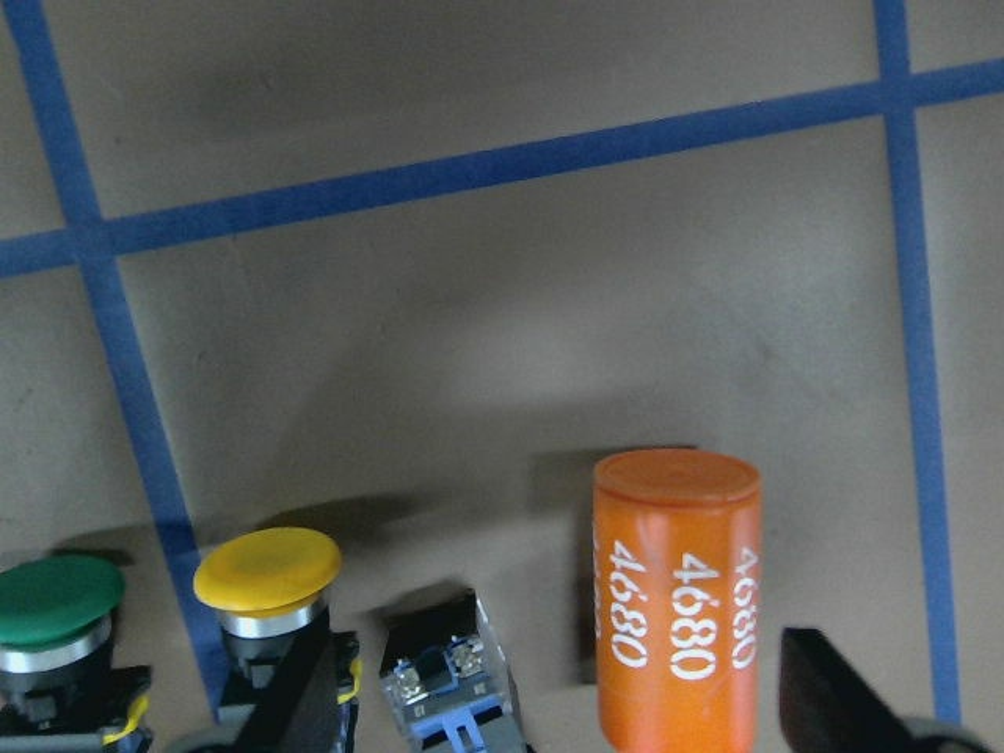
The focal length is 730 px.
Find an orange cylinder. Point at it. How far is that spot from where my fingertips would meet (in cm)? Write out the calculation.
Where the fingertips would meet: at (562, 640), depth ≈ 16.0 cm
Orange cylinder: at (676, 587), depth ≈ 18.8 cm
Forward = object depth − fingertip depth = 18.8 − 16.0 = 2.8 cm
Right of the fingertips ≈ 3.2 cm
Down from the fingertips ≈ -0.4 cm
Distance = √(forward² + right² + down²) = √(2.8² + 3.2² + (-0.4)²) = 4.3 cm
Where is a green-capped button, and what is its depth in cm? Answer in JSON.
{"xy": [55, 596], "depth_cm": 19.2}
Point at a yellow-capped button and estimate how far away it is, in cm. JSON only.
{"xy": [269, 574], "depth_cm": 19.2}
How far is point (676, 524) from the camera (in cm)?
18.5
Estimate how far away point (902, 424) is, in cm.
23.3
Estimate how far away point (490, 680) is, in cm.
19.8
